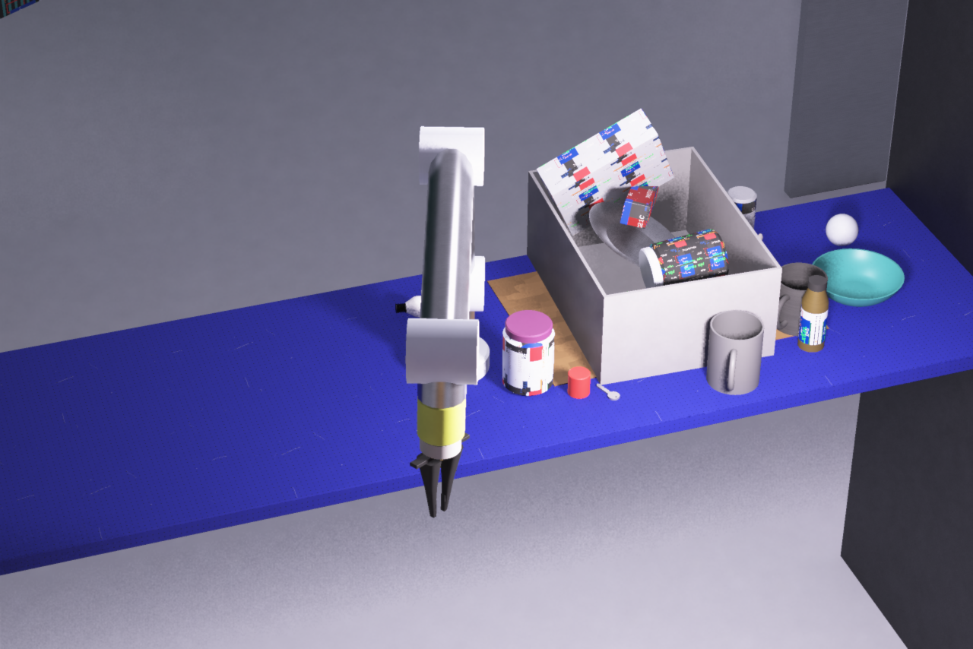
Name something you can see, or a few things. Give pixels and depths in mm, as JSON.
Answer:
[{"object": "key", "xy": [610, 394], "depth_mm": 3629}, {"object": "bowl", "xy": [860, 277], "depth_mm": 3908}]

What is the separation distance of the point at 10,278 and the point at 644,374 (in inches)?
91.62

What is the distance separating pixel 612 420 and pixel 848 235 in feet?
2.152

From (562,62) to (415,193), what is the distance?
0.814m

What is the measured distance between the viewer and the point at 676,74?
6376 mm

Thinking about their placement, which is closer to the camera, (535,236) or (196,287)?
(535,236)

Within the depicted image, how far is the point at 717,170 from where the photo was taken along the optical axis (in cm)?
594.5

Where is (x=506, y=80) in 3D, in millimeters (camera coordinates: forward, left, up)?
(6342, -56, 682)

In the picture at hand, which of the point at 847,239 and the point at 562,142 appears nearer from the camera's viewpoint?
the point at 847,239

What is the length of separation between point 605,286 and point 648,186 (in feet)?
0.617

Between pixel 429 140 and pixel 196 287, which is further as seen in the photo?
pixel 196 287

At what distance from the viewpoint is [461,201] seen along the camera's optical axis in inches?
128.64

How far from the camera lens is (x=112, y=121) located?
613.9 centimetres

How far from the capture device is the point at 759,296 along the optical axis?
11.969 feet

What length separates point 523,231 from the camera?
18.692 feet

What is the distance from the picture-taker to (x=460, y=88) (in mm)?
6301

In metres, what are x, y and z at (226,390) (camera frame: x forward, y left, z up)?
(3.640, 0.416, -0.105)

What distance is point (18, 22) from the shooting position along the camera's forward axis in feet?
21.698
